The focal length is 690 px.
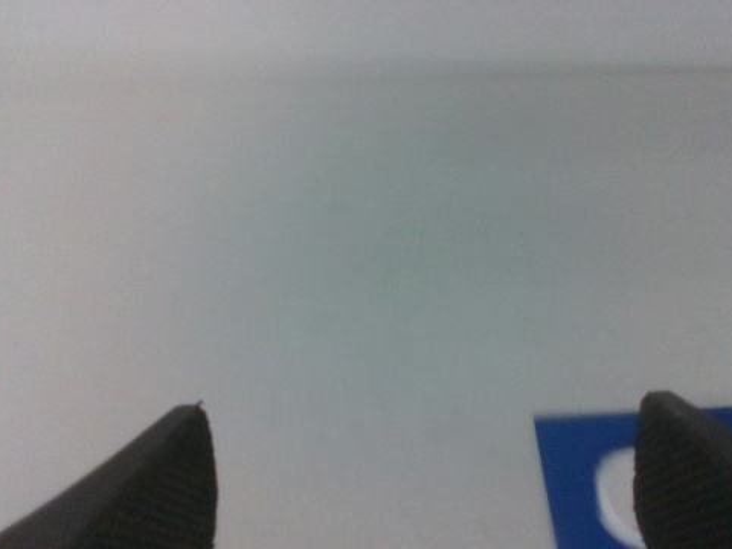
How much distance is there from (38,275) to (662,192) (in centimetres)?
45.8

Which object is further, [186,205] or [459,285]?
[186,205]

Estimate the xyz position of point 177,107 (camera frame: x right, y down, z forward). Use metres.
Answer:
(-0.152, -0.135, 0.572)

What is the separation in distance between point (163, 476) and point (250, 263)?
0.407 metres

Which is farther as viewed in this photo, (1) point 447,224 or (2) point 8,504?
(1) point 447,224

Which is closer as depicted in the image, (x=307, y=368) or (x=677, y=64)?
(x=307, y=368)

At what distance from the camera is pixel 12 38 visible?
54.3 cm

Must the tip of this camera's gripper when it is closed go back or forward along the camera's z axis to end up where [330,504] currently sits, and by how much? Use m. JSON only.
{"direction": "forward", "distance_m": 0.295}

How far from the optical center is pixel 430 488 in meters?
0.413

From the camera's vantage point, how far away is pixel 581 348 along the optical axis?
1.490 ft

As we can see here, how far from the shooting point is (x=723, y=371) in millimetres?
438

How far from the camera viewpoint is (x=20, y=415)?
1.490ft

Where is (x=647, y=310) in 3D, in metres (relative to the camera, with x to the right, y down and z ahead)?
(0.193, 0.025, 0.464)

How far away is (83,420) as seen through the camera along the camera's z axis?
45.1 cm

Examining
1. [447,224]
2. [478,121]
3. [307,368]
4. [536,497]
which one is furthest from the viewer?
[478,121]

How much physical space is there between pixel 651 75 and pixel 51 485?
53.3 cm

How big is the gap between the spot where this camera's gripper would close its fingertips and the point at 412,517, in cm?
31.0

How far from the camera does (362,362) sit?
0.458 metres

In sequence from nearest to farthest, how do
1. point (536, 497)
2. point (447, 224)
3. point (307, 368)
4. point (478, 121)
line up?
point (536, 497) → point (307, 368) → point (447, 224) → point (478, 121)

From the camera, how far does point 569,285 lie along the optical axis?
47.8 cm

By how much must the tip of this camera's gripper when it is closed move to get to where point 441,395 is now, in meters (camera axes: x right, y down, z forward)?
(0.038, 0.049, 0.324)

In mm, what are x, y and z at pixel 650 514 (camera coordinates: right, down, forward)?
(46, 39, 110)

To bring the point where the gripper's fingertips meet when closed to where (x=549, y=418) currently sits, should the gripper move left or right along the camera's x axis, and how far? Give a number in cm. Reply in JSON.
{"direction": "right", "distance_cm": 10.5}

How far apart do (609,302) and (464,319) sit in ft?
0.334

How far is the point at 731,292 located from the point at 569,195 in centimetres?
13.1

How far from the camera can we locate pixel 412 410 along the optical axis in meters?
0.438

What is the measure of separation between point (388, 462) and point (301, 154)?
251 mm
